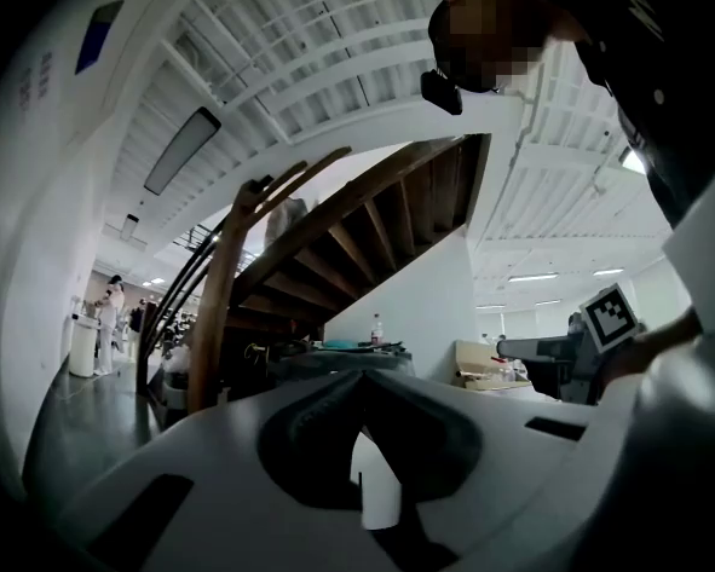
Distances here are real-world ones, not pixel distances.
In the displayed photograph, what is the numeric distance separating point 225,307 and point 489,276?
475.8 centimetres

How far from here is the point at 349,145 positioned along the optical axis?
104.0 cm

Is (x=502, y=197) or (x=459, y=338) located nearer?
(x=502, y=197)

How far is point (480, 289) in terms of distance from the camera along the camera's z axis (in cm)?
418.8

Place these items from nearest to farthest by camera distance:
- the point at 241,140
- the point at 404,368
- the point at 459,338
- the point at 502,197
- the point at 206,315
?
the point at 404,368 → the point at 206,315 → the point at 241,140 → the point at 502,197 → the point at 459,338

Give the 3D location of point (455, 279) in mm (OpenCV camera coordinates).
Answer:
(1103, -64, 1900)

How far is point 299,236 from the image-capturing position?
1.040 m

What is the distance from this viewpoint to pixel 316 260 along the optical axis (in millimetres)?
1319

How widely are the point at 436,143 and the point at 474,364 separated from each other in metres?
1.879

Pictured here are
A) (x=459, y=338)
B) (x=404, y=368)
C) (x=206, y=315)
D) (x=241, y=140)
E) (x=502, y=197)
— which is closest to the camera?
(x=404, y=368)

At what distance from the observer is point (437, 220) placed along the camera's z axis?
181.5cm

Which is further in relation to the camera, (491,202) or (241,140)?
(491,202)

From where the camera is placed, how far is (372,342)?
41.75 inches

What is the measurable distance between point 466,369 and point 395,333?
811mm

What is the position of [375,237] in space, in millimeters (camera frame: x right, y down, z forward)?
(142, -383, 1399)

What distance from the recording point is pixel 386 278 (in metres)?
2.078

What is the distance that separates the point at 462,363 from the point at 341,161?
2043 millimetres

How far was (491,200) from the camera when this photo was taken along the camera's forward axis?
1.362m

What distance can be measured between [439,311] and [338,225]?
1.412m

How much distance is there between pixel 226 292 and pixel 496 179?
221.6cm

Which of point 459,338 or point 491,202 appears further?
point 459,338

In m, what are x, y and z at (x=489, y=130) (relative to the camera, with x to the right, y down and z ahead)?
(0.837, -0.991, 0.775)

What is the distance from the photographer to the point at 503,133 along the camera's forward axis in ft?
2.503
